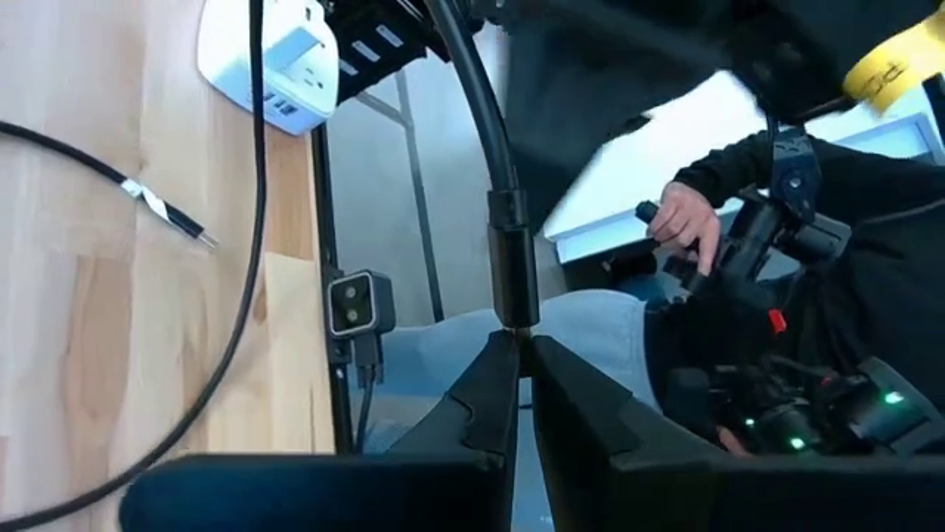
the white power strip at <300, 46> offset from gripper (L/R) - 139 mm to the left
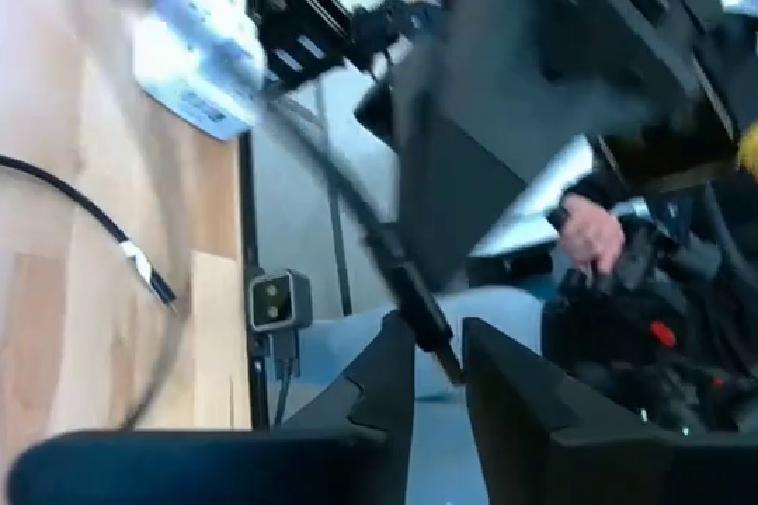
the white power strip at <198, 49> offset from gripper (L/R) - 164 mm to the left
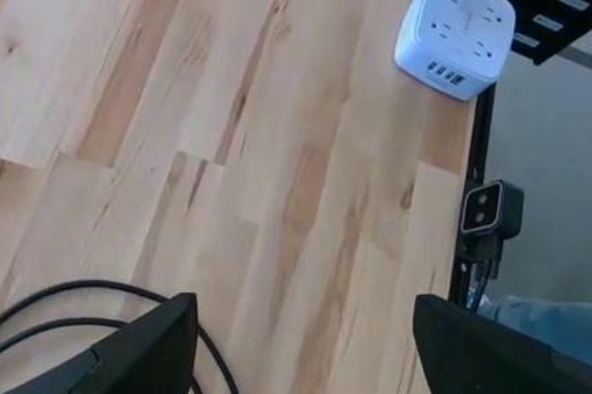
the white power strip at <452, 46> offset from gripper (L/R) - 166 mm to the right
